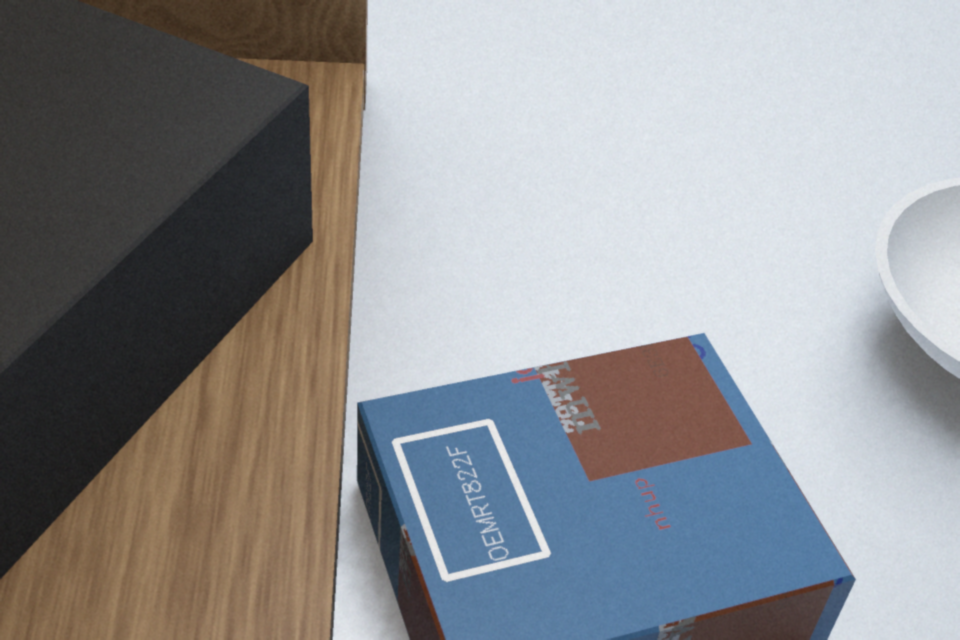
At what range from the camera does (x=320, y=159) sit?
14.25 inches

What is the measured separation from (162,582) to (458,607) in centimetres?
6.1

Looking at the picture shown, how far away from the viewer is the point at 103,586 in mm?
263

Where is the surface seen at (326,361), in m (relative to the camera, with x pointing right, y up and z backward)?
(-0.036, -0.010, -0.310)

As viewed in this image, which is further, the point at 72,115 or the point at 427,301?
the point at 427,301

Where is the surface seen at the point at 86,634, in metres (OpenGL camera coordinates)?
(-0.075, -0.060, -0.255)

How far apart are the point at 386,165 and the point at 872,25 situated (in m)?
0.188

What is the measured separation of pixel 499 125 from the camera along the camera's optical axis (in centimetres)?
40.6

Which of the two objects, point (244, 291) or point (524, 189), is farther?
point (524, 189)

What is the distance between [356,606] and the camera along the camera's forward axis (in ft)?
0.930

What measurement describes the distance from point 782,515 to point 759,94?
194mm

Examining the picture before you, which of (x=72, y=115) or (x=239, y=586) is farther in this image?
(x=72, y=115)

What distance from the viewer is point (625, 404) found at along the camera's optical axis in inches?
11.43

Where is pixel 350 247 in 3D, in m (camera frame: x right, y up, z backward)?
(-0.033, 0.018, -0.338)

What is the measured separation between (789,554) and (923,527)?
60 mm

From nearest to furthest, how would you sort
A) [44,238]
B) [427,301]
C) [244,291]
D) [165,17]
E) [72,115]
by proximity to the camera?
[44,238], [72,115], [244,291], [427,301], [165,17]

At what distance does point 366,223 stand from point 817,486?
141 mm

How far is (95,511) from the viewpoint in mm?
275

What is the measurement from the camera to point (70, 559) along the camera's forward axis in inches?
10.51

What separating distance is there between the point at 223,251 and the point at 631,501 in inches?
4.13

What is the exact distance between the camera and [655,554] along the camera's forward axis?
263 mm

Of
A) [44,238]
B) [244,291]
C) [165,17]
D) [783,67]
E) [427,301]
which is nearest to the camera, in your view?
[44,238]

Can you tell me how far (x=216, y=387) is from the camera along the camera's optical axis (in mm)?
302
